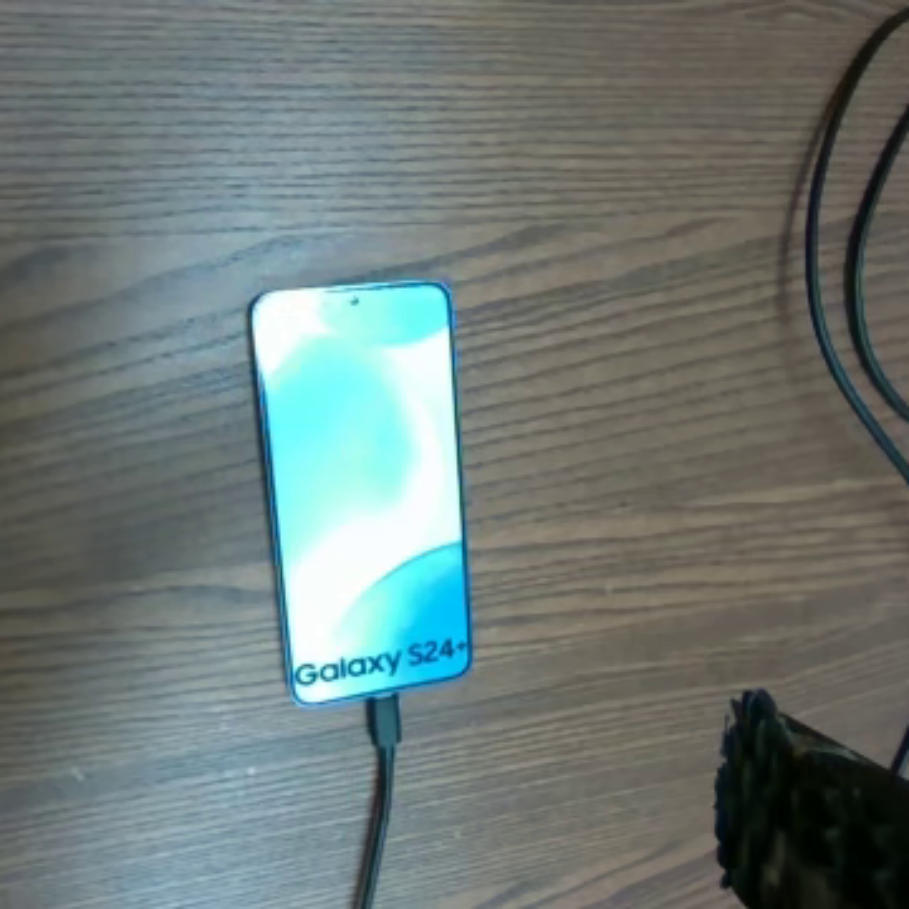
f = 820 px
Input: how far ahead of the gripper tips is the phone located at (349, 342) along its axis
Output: about 217 mm
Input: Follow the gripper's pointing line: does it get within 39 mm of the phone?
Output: yes
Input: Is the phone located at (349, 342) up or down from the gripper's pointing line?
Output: down
